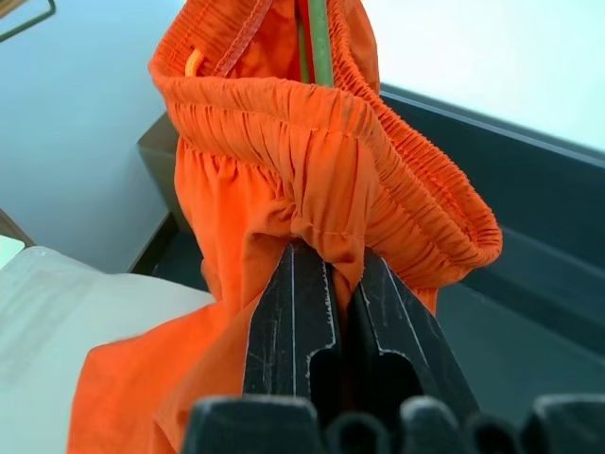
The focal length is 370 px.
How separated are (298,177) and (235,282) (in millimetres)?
51

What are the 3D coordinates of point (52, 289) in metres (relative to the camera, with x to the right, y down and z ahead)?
(-0.250, 0.064, 0.375)

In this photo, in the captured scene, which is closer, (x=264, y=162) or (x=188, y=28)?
(x=264, y=162)

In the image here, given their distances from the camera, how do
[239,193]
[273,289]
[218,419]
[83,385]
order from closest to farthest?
[218,419] < [273,289] < [239,193] < [83,385]

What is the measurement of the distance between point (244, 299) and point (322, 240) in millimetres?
40

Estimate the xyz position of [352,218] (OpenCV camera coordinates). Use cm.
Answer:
(1.0, -0.2, 7.2)

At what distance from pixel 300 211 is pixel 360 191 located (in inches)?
0.52

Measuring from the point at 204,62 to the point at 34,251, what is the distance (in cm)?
39.5

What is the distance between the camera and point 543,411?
48 millimetres

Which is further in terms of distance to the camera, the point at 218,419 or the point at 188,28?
the point at 188,28

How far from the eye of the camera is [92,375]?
28.4 cm

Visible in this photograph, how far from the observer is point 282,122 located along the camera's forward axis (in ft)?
0.25

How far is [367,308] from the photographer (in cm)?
6.6

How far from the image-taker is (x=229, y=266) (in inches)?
4.44

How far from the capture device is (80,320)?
348 mm

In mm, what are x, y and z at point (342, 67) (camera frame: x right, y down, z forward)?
(14, -49, 115)

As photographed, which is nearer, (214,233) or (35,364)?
(214,233)

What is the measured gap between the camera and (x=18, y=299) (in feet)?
1.21

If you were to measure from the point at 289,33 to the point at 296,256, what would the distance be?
0.315ft

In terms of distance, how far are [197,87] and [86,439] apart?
0.905 ft

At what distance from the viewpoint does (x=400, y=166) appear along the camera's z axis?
0.08m

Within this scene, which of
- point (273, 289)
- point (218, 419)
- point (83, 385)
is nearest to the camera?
point (218, 419)

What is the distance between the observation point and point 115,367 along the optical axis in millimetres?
269
